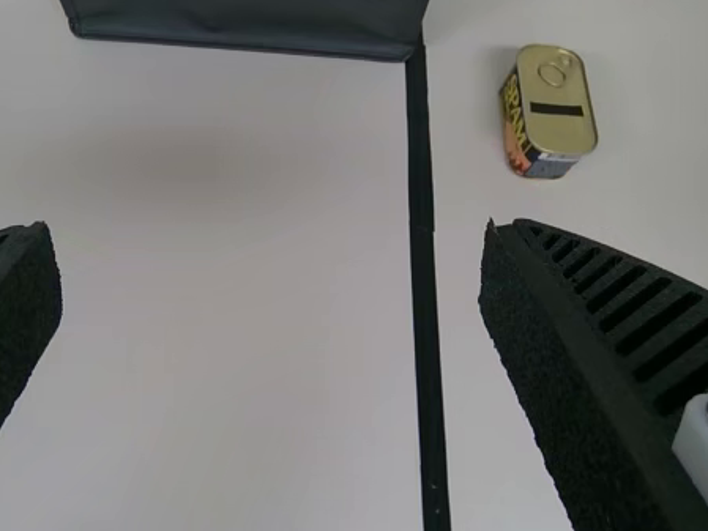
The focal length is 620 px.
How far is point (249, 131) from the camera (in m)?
0.50
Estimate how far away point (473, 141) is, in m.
0.51
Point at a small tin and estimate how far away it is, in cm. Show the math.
Position in the image: (551, 129)
Edges: (544, 45), (553, 177)
Span in pixels = sqrt((553 - 544)**2 + (177 - 45)**2) = 132 px
Actual span ~ 10.7 cm
Distance from the camera = focal length * actual span / span in pixels = 620 * 10.7 / 132 = 50.3 cm
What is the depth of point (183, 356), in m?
0.42
